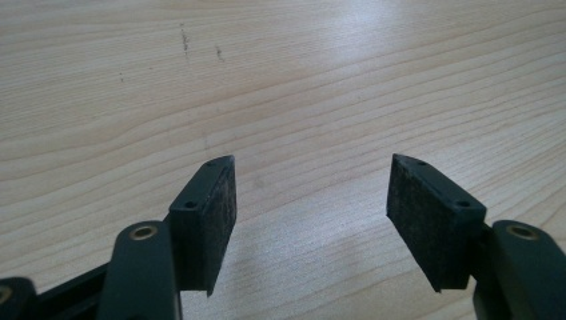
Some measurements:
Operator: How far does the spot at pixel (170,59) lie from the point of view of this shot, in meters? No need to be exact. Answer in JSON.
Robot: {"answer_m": 0.19}
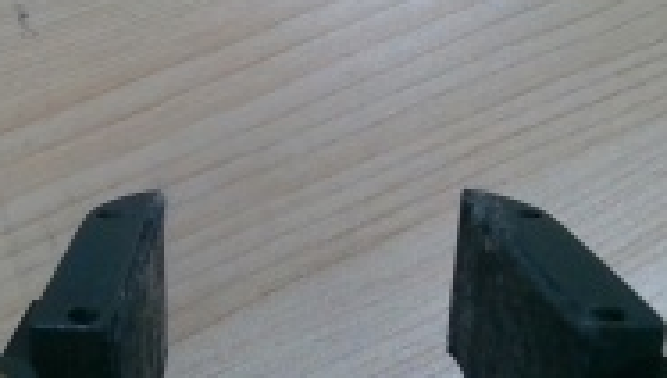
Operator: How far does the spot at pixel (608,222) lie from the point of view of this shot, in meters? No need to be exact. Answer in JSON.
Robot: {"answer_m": 0.18}
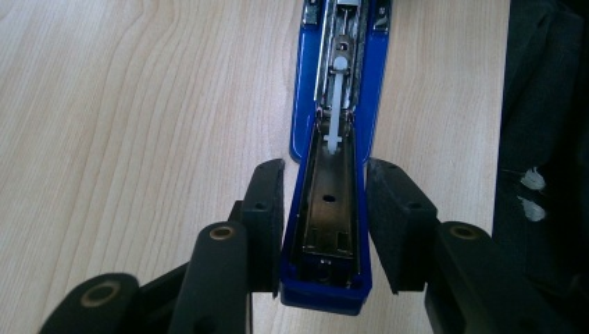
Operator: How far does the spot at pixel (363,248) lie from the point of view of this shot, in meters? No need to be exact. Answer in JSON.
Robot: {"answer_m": 0.08}
